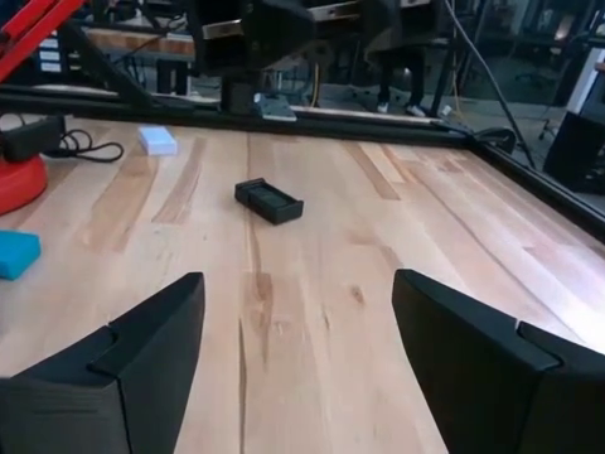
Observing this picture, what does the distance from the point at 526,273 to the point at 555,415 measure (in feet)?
1.10

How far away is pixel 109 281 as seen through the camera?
0.27 m

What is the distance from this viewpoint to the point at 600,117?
9.540 ft

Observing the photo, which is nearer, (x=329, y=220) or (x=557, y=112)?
(x=329, y=220)

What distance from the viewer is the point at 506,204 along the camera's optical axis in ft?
1.58

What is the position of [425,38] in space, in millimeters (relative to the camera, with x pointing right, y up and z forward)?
(91, 141, 313)

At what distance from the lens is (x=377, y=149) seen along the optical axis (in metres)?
0.60

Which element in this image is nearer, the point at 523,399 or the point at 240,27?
the point at 523,399

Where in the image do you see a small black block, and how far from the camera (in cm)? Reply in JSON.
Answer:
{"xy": [271, 201], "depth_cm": 38.0}

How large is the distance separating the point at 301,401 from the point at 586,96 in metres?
4.09

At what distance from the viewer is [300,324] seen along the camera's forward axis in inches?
10.35

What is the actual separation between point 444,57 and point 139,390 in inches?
164.05

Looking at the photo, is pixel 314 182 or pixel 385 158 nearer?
pixel 314 182

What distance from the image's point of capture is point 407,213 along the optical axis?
42.7 cm

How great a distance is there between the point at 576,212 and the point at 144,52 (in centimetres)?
140.9

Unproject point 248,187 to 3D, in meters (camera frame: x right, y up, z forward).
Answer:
(-0.052, 0.038, 0.398)

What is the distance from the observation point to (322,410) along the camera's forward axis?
8.30 inches

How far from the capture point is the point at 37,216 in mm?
324
